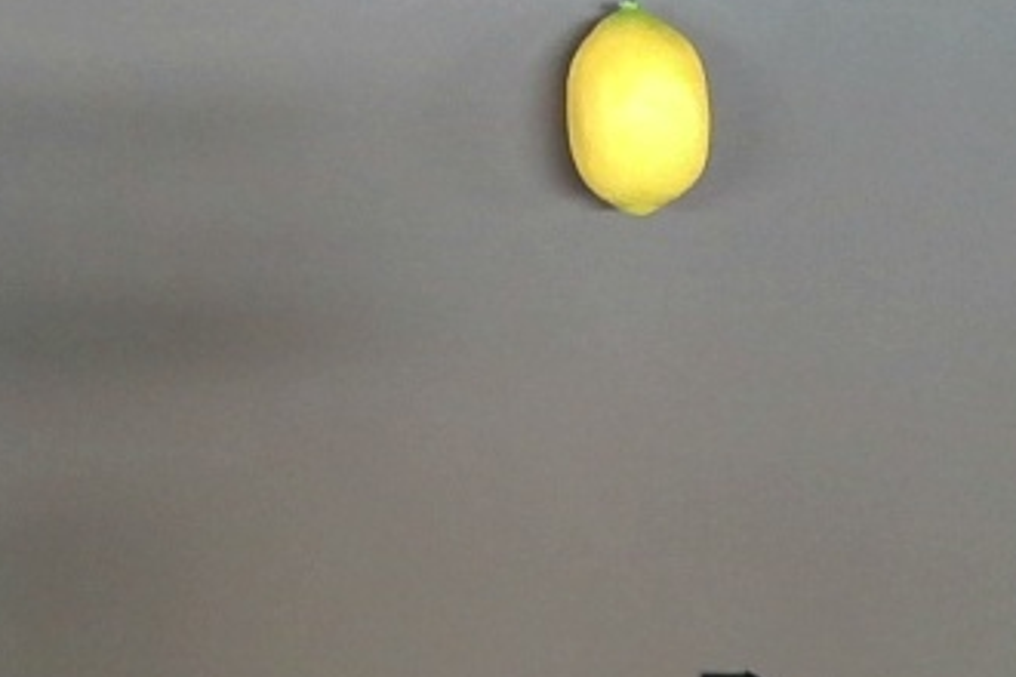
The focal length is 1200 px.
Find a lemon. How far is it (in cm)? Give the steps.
Pixel: (638, 87)
Endpoints: (638, 4), (638, 213)
Size in pixels = 213 − 4 = 209 px
Actual size ≈ 8.9 cm
Depth = focal length × actual size / size in pixels = 1200 × 8.9 / 209 = 51.1 cm
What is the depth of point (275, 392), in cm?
58.1
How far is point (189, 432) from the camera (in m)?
0.59
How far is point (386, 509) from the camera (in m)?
0.60
